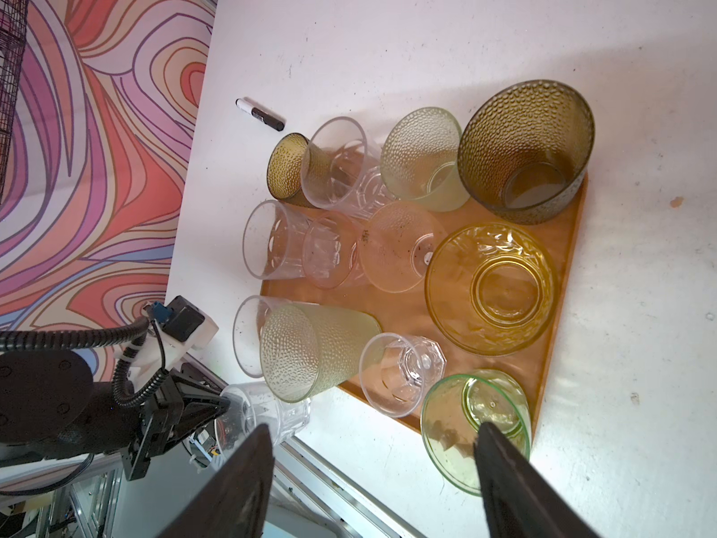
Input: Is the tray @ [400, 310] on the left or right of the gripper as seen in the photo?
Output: Right.
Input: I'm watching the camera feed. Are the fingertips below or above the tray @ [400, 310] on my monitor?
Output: Below.
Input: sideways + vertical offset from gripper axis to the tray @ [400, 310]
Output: Right: 3.7cm and down: 10.1cm.
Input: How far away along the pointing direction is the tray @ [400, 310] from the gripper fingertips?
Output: 21.4cm.
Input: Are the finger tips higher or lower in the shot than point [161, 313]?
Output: Lower.
